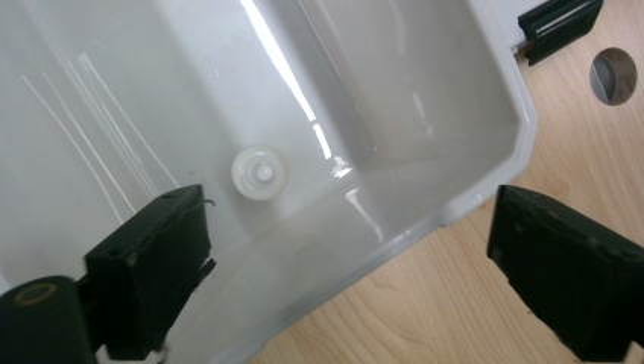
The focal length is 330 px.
Query: Quick one: the surface at [430, 197] or the surface at [110, 188], which is farther out from the camera?
Result: I think the surface at [110, 188].
Query: Along the viewing direction, how far away is the surface at [553, 40]?
Result: 9.3 inches or so.
Query: Is the surface at [91, 237] nearer the camera than the surface at [588, 175] is?
Result: Yes.
Query: I want to know how far the surface at [70, 53] is from the camera.
Result: Estimated at 7.9 inches.
Query: please estimate depth for the surface at [164, 111]
Result: 8.4 inches.
